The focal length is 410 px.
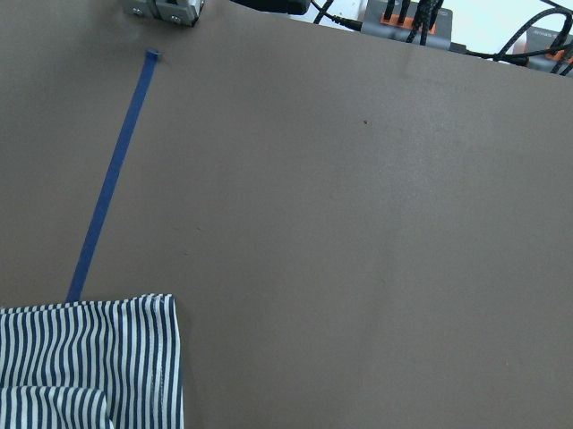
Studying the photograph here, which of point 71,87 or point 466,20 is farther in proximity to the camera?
point 466,20

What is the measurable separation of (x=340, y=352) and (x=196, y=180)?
0.171 m

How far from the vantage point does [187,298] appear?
30.8cm

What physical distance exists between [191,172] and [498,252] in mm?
246

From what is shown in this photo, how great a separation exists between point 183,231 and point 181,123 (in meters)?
0.089

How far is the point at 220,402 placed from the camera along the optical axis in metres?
0.292

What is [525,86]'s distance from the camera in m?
0.345

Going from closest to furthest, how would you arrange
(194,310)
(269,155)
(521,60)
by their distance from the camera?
(194,310)
(269,155)
(521,60)

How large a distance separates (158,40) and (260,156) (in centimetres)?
13.6

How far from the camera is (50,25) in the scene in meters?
0.354

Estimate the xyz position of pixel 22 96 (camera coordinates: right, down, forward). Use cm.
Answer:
(-21.8, -9.7, 34.0)

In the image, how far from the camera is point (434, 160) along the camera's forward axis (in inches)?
13.08

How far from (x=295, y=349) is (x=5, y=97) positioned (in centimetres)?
31.0

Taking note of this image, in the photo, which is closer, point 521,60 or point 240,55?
point 240,55

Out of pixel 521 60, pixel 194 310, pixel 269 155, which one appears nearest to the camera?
pixel 194 310

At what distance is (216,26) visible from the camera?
13.95 inches

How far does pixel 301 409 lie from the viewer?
29.3 centimetres

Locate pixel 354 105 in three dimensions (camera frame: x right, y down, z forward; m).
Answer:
(0.055, -0.089, 0.341)

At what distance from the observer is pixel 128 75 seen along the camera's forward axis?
0.345 metres

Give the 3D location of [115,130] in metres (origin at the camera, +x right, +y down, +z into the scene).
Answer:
(-0.139, -0.067, 0.335)

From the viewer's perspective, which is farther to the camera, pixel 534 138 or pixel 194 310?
pixel 534 138

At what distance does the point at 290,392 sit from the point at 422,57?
0.288 meters

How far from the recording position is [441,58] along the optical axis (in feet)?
1.148
